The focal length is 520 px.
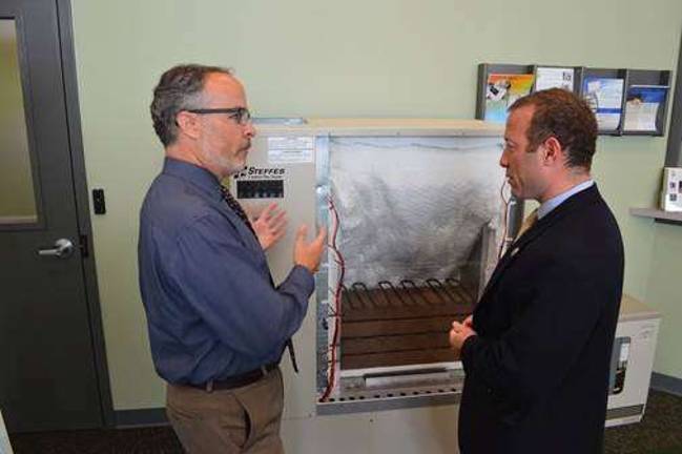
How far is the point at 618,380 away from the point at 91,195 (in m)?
2.33

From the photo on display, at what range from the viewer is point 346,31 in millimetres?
2092

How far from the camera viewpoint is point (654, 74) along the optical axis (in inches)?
93.7

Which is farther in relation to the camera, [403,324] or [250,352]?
[403,324]

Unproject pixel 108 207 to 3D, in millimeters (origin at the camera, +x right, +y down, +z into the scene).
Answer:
(-945, -79, 2109)

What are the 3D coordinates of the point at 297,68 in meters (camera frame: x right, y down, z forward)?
(-0.17, -0.64, 2.10)

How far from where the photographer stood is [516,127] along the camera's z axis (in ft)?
3.79

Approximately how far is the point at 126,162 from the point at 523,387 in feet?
5.58

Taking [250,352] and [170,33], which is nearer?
[250,352]

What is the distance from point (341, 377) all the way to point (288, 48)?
1.28 meters

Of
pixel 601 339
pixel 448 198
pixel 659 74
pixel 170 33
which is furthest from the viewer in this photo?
pixel 659 74

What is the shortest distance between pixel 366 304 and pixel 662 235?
1.76 metres

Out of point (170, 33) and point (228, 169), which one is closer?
point (228, 169)

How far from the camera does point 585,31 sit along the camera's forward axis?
2.29 meters

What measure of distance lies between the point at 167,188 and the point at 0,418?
560mm

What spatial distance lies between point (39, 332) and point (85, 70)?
1.10m

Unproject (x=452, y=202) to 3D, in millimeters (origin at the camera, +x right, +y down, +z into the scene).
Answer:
(358, -79, 1666)

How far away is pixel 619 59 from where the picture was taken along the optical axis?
2348 millimetres

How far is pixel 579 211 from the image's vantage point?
42.9 inches

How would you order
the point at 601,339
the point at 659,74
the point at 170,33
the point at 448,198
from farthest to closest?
the point at 659,74
the point at 170,33
the point at 448,198
the point at 601,339

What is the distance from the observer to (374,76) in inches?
84.8

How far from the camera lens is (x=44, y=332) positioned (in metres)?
2.19

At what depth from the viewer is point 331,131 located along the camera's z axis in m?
1.50
